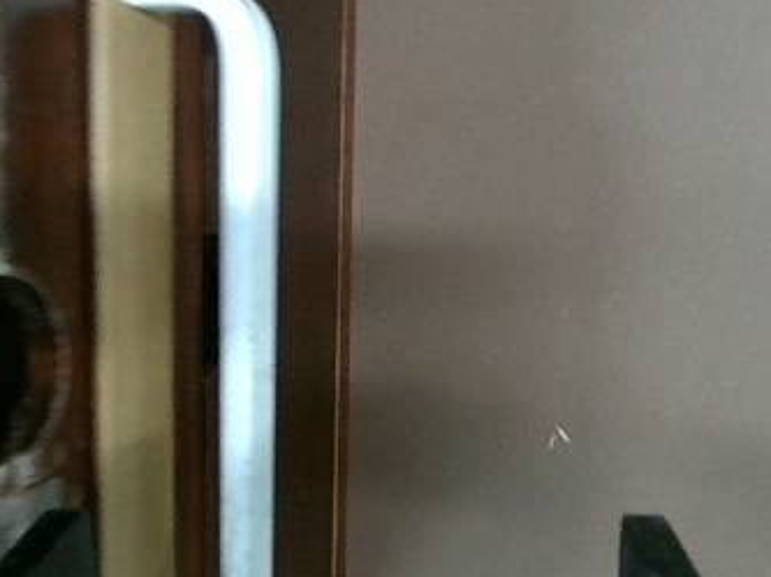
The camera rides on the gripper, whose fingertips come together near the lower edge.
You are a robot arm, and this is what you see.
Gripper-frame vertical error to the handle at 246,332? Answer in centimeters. up 3.7 centimeters
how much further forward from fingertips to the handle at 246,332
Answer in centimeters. approximately 3.0 centimeters
